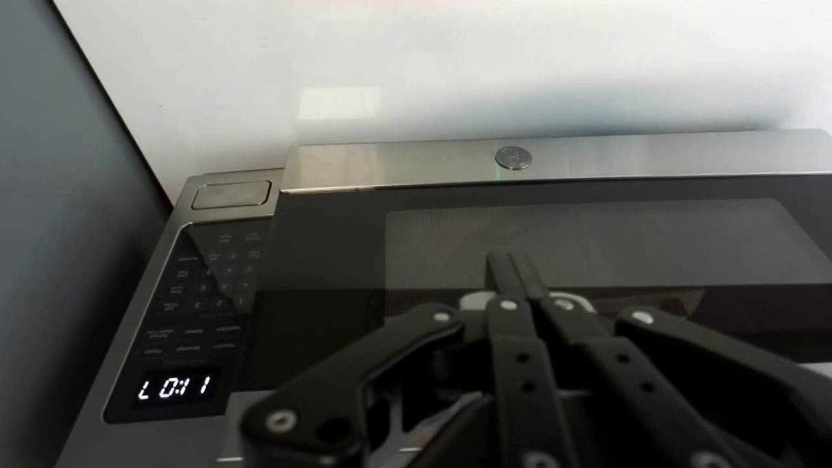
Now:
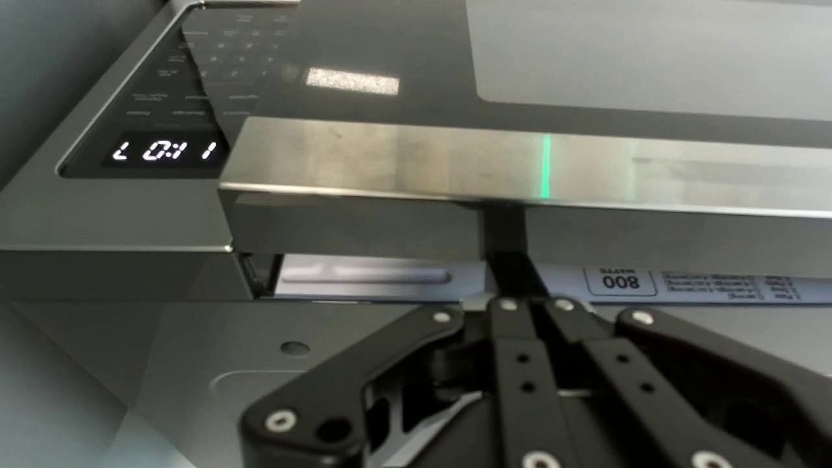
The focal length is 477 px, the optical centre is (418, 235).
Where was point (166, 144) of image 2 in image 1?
[175, 381]
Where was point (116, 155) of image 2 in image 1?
[140, 394]
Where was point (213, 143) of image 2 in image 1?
[208, 377]
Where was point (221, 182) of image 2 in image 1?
[215, 458]
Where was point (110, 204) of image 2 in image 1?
[142, 445]
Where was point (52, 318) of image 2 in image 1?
out of view
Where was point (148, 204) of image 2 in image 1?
[167, 443]
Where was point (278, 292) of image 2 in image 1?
out of view
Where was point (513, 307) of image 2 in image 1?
on the gripper
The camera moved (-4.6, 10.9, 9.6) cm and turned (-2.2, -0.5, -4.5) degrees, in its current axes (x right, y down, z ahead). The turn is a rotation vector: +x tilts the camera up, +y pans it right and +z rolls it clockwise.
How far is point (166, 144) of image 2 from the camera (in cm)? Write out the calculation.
Same point in image 1: (175, 381)
Lens distortion: small
Without the rotation = (175, 381) rotated by (2.2, 0.5, 4.5) degrees = (173, 342)
Disparity in y = 342 − 144 = 198 px
Pixels from centre = 342 − 235 = 107 px
Depth = (focal length × move down − pixels from centre × move ahead) / disparity = (477 × 10.9 − 107 × 9.6) / 198 = (5199.3 − 1027.2) / 198 = 4172.1 / 198 = 21.1 cm
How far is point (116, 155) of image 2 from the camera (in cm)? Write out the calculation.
Same point in image 1: (140, 394)
Lens distortion: small
Without the rotation = (140, 394) rotated by (2.2, 0.5, 4.5) degrees = (138, 352)
Disparity in y = 352 − 155 = 197 px
Pixels from centre = 352 − 235 = 117 px
Depth = (focal length × move down − pixels from centre × move ahead) / disparity = (477 × 10.9 − 117 × 9.6) / 197 = (5199.3 − 1123.2) / 197 = 4076.1 / 197 = 20.7 cm
